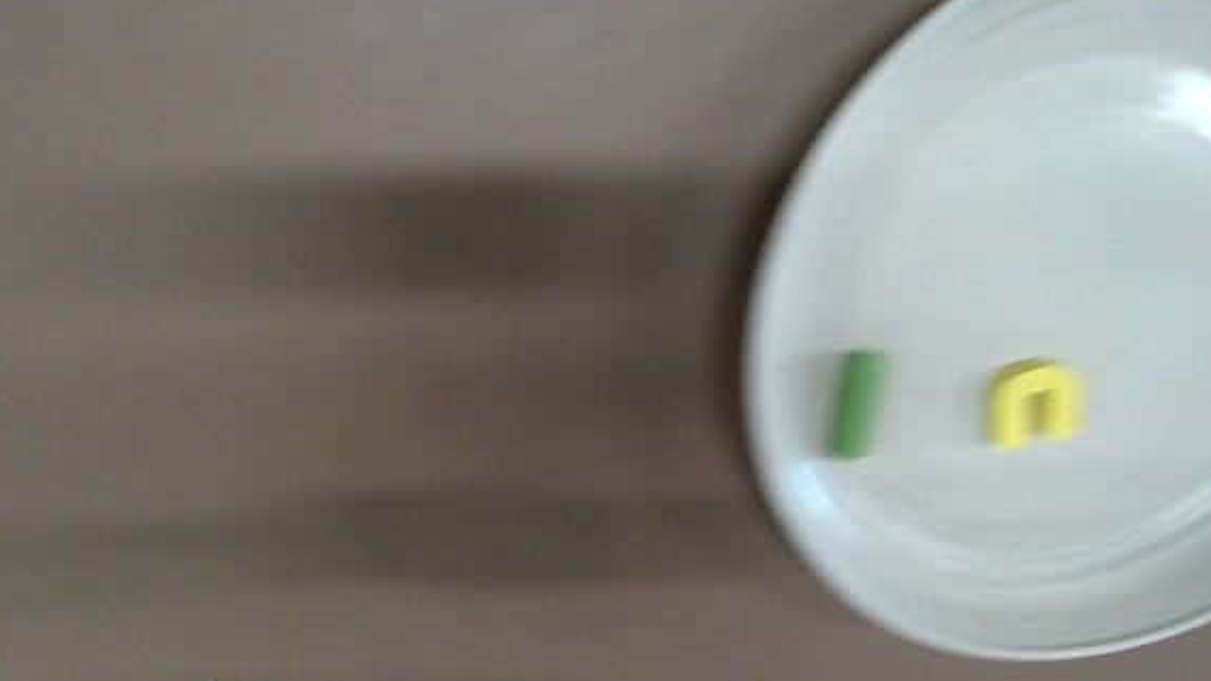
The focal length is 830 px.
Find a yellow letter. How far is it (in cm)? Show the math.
Position in the image: (1036, 393)
Opposite edges: (1036, 359), (1036, 432)
Span in the image = 432 - 359 = 73 px
Real span ~ 2.2 cm
Distance = focal length * real span / span in the image = 830 * 2.2 / 73 = 25.0 cm
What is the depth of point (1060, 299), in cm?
23.0
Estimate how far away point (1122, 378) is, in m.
0.238
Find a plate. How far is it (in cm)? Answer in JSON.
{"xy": [1009, 225], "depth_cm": 22.2}
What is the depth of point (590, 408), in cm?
23.9
